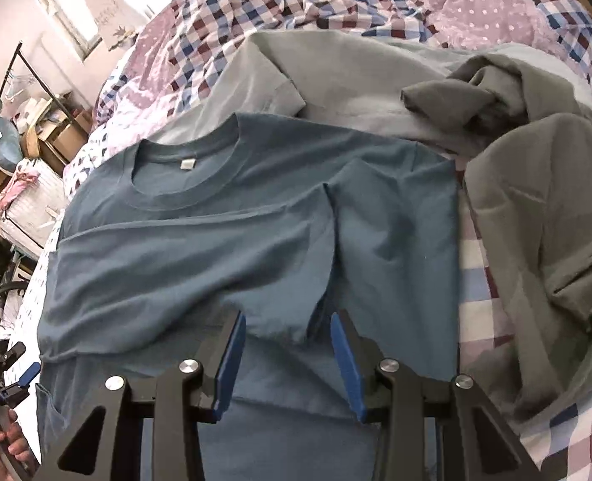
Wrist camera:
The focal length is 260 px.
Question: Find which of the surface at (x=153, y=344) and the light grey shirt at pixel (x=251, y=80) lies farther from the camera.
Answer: the light grey shirt at pixel (x=251, y=80)

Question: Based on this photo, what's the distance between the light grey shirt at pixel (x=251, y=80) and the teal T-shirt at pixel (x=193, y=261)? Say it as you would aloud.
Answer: twenty-two centimetres

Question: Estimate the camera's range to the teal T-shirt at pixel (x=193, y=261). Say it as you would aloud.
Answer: twenty centimetres

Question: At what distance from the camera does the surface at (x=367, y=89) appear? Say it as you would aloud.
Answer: twenty-six centimetres

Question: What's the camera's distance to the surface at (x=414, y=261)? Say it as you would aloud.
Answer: fifteen centimetres

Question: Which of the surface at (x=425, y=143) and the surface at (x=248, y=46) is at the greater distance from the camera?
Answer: the surface at (x=248, y=46)

